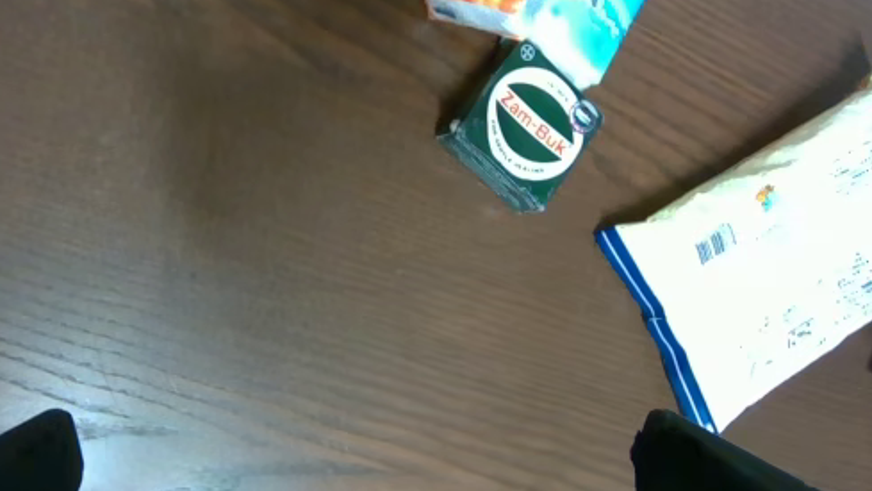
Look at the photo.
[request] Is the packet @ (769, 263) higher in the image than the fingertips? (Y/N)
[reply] Y
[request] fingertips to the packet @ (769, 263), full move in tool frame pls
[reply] 25.2 cm to the right, 9.3 cm down and 23.4 cm forward
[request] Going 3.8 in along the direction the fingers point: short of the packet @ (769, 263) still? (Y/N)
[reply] Y
